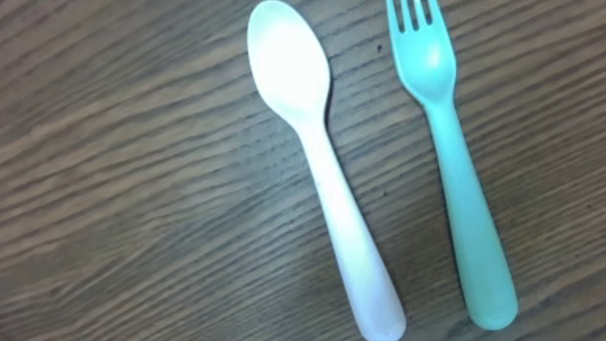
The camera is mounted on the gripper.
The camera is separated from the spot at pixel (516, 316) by 22 centimeters.
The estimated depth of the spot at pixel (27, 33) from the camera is 25 centimeters.
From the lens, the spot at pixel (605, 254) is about 22 centimeters away.
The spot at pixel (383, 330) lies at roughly 22 centimeters from the camera.
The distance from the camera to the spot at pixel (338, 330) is 23 centimeters.
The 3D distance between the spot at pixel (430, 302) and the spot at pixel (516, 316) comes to 4 centimeters.
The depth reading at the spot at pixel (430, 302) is 23 centimeters.
